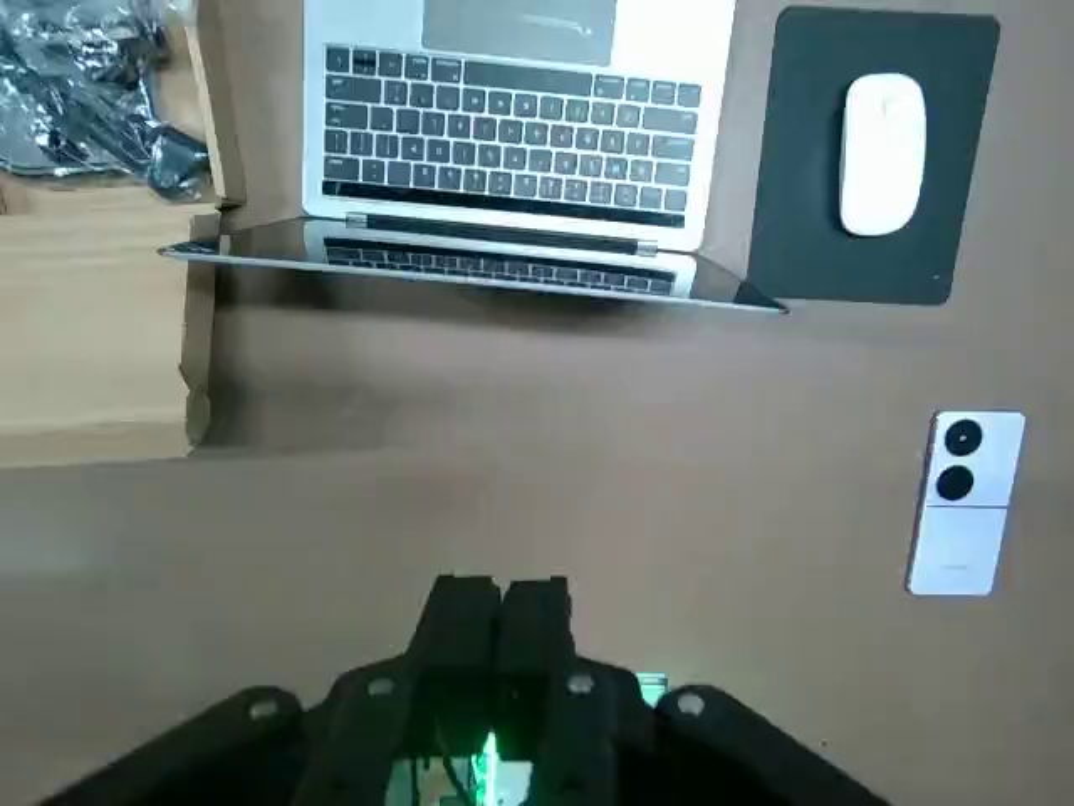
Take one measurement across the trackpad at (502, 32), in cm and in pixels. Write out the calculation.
Actual size ≈ 13.6 cm
Edge pixels: (423, 32), (613, 32)
Size in pixels = 613 - 423 = 190 px
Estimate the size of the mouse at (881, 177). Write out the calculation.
Actual size ≈ 11.4 cm
Edge pixels: (879, 235), (887, 72)
Size in pixels = √((887 - 879)² + (235 - 72)²) = 163 px
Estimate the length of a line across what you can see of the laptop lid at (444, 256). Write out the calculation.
Actual size ≈ 30.1 cm
Edge pixels: (217, 236), (753, 285)
Size in pixels = √((753 - 217)² + (285 - 236)²) = 538 px
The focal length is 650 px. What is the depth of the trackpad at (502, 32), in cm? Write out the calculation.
Depth = focal length × actual size / size in pixels = 650 × 13.6 / 190 = 46.5 cm
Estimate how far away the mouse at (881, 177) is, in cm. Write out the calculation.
Depth = focal length × actual size / size in pixels = 650 × 11.4 / 163 = 45.5 cm
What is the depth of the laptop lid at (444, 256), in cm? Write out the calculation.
Depth = focal length × actual size / size in pixels = 650 × 30.1 / 538 = 36.4 cm
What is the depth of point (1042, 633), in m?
0.582
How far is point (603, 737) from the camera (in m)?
0.087
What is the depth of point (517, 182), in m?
0.487
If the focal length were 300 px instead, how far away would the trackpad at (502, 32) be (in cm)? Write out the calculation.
Depth = focal length × actual size / size in pixels = 300 × 13.6 / 190 = 21.5 cm
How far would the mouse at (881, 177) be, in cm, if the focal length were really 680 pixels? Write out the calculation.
Depth = focal length × actual size / size in pixels = 680 × 11.4 / 163 = 47.6 cm
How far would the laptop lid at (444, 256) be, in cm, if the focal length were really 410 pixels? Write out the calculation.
Depth = focal length × actual size / size in pixels = 410 × 30.1 / 538 = 22.9 cm
